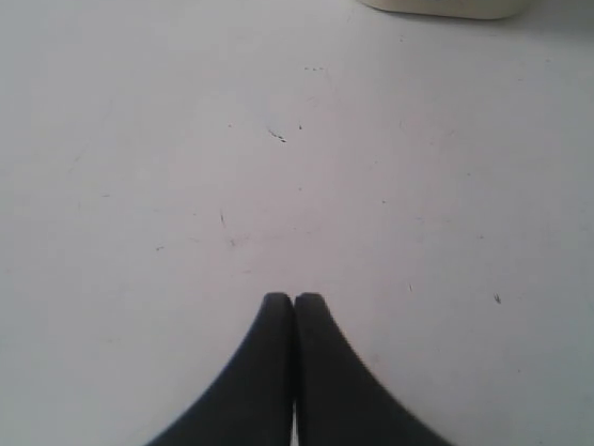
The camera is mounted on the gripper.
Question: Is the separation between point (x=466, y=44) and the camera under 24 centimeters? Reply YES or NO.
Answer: NO

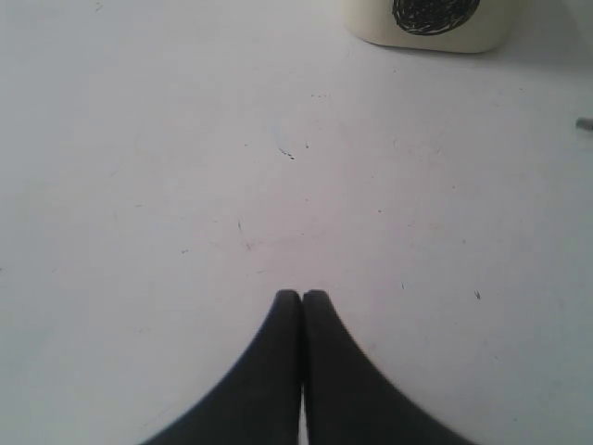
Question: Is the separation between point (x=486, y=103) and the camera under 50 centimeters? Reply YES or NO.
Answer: YES

